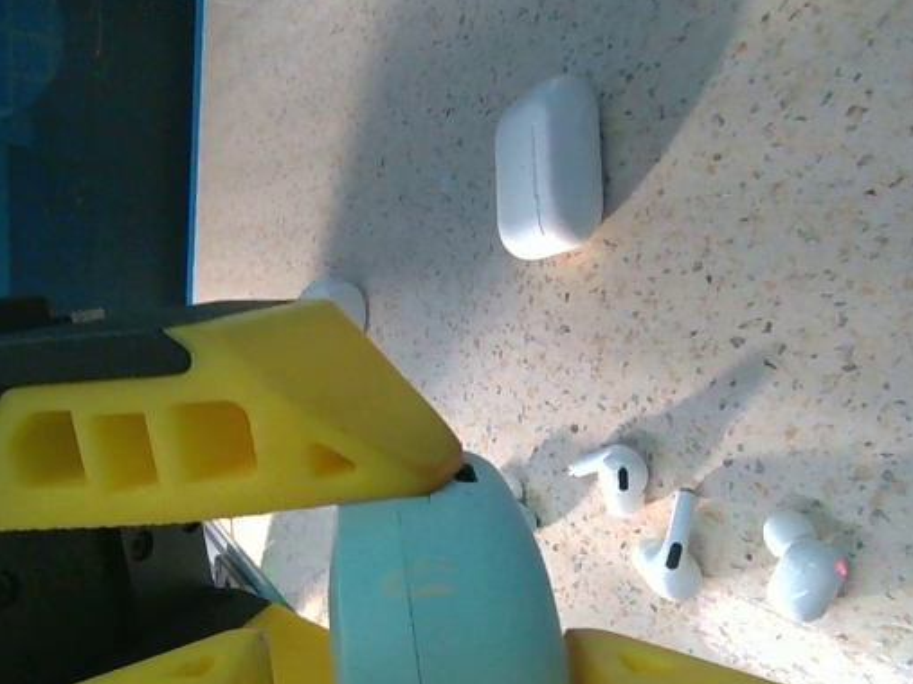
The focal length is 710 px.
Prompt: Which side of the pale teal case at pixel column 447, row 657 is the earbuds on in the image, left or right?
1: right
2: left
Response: 1: right

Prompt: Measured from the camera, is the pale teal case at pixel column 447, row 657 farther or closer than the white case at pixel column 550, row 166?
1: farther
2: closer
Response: 2: closer

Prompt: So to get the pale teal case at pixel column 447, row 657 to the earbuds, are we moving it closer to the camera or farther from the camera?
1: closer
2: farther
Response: 2: farther

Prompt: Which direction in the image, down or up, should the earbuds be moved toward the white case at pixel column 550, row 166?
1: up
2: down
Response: 1: up

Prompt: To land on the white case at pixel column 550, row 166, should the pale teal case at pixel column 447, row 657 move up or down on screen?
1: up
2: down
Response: 1: up

